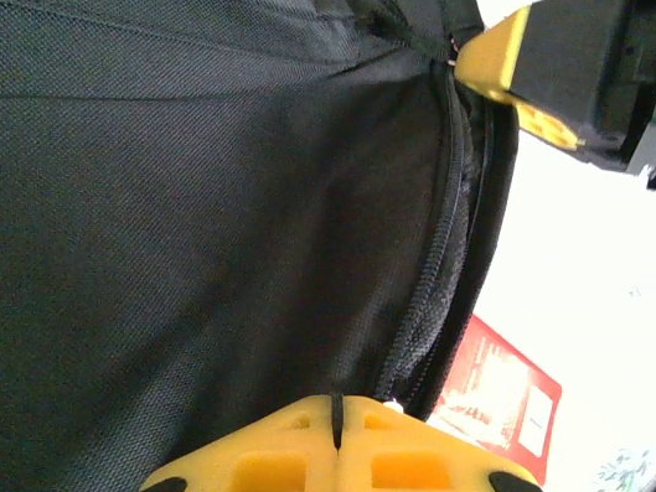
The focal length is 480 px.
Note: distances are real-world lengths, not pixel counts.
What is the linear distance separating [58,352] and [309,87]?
0.14 meters

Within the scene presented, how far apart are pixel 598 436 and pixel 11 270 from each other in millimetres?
428

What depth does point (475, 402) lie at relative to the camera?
0.33 m

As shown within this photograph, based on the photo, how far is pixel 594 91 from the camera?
0.18 metres

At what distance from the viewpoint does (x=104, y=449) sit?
0.413ft

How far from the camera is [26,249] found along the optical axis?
13.7 centimetres

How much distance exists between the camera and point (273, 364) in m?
0.16

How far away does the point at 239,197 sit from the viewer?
18.2cm

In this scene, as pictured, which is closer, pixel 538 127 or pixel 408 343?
pixel 408 343

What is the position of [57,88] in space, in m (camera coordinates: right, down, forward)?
(-0.084, -0.049, 0.148)

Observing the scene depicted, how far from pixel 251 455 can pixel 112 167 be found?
0.12 meters

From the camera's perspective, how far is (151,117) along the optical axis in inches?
6.49

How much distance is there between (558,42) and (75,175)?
180 mm

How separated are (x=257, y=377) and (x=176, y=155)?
8.1 centimetres

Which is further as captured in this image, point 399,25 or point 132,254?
point 399,25

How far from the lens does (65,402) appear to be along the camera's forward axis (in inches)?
5.06

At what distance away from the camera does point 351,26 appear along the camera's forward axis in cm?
21.3

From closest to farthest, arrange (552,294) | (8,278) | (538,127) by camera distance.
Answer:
(8,278)
(538,127)
(552,294)

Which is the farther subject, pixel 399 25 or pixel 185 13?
pixel 399 25

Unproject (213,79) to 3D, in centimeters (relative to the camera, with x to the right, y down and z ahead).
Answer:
(-4.3, -6.2, 17.9)

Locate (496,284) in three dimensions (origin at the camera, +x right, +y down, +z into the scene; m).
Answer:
(0.127, 0.029, 0.362)

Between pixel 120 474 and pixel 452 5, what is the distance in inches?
9.08

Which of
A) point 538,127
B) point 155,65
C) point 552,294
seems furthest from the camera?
point 552,294
